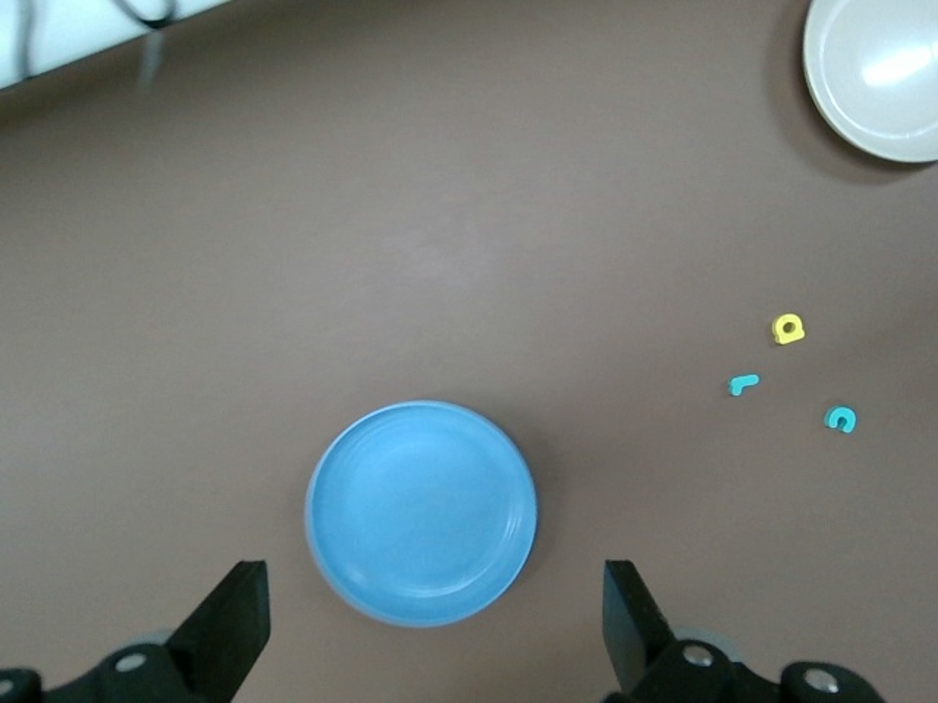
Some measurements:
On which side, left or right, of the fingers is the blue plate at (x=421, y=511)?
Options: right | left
left

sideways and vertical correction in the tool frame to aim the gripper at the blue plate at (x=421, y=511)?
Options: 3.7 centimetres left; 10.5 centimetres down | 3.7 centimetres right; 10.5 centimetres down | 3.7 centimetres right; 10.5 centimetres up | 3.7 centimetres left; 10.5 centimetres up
3.7 centimetres left; 10.5 centimetres down

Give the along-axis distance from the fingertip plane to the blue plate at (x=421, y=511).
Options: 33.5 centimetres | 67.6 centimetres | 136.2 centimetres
33.5 centimetres

